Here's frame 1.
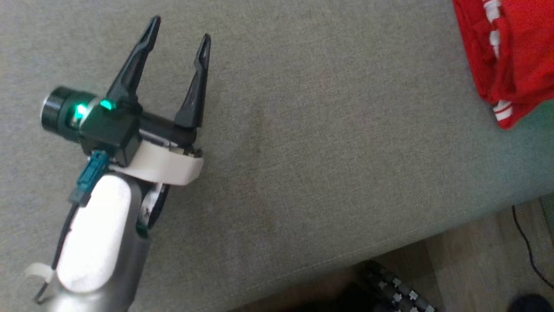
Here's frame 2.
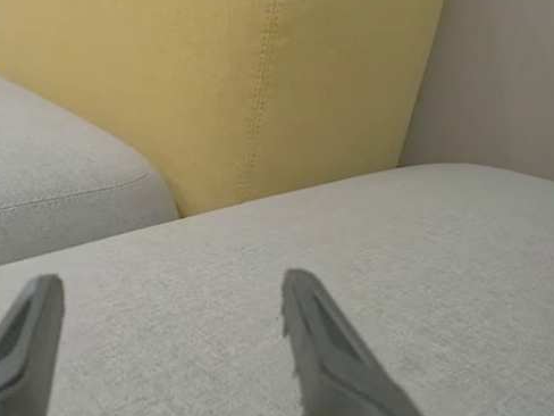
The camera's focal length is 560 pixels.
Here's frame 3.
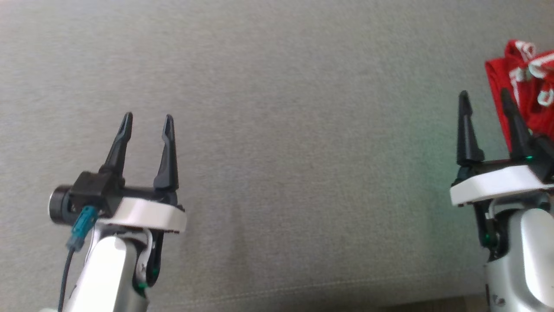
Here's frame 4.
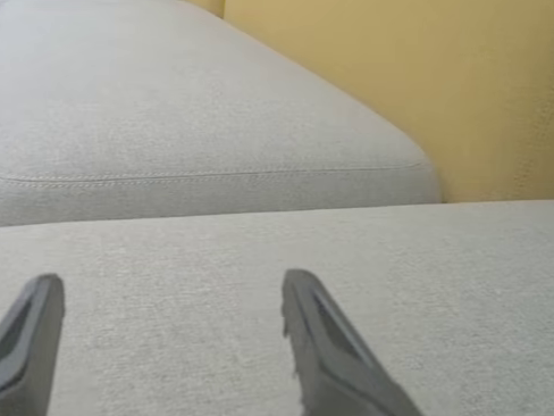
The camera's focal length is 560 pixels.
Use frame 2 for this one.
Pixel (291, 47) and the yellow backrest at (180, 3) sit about 13.2 cm from each other.
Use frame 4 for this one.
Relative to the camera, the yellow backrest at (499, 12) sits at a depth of 68.7 cm.
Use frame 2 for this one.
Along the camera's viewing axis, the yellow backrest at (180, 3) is 58.5 cm out.
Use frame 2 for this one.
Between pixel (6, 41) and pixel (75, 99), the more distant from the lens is pixel (6, 41).
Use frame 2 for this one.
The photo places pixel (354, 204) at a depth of 45.2 cm.
